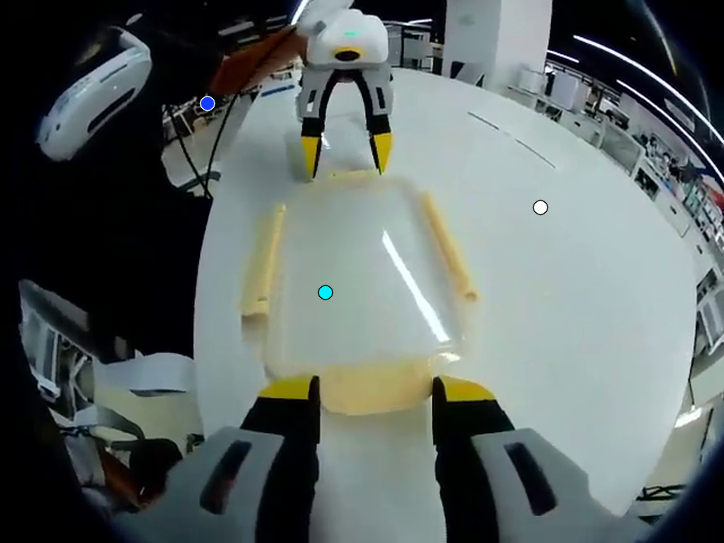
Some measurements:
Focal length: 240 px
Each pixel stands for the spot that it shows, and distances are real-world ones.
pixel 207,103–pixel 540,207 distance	617.2 centimeters.
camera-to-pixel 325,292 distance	17.6 centimeters.
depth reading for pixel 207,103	322.6 centimeters.
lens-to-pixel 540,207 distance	24.3 centimeters.
